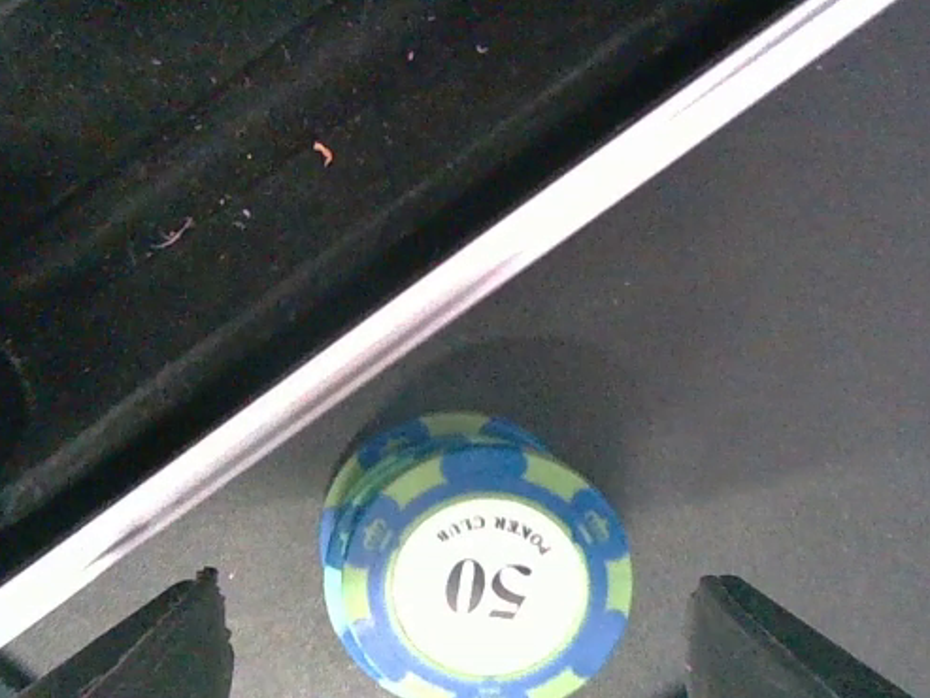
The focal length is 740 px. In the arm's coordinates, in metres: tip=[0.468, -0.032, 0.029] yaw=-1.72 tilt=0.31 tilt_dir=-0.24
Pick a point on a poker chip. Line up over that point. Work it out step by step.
Poker chip: at (478, 565)
Where the gripper would land: (456, 605)
Error right in the picture: about 0.003 m
Error up in the picture: about 0.006 m
Picture right, in the arm's axes = (cos(yaw), sin(yaw)) = (cos(-1.72), sin(-1.72)) = (-0.149, -0.989)
Picture up, in the arm's axes = (-sin(yaw), cos(yaw)) = (0.989, -0.149)
Move = error right * picture right + error up * picture up = 0.003 * (-0.149, -0.989) + 0.006 * (0.989, -0.149) = (0.005, -0.004) m
Goal = tip + move = (0.468, -0.032) + (0.005, -0.004) = (0.473, -0.036) m
Distance to move = sqrt(0.005^2 + (-0.004)^2) = 0.006 m
Lined up before moving (within 0.02 m)? 0.006 < 0.02, so yes
